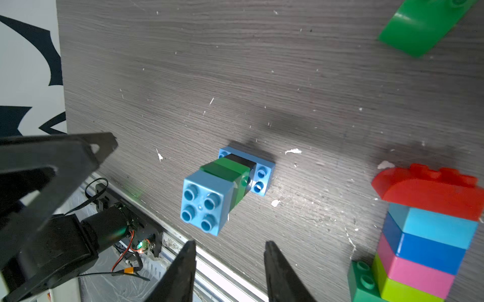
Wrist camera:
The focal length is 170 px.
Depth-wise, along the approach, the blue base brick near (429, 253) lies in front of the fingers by 1.3 centimetres.
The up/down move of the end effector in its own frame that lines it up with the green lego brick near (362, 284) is 7.1 centimetres down.
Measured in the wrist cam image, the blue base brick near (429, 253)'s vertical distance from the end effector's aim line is 2.1 centimetres down.
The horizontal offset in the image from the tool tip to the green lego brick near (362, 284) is 10.9 centimetres to the right.
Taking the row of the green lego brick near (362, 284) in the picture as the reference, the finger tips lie above it.
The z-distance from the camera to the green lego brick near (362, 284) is 14.4 centimetres.
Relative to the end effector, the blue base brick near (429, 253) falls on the right.
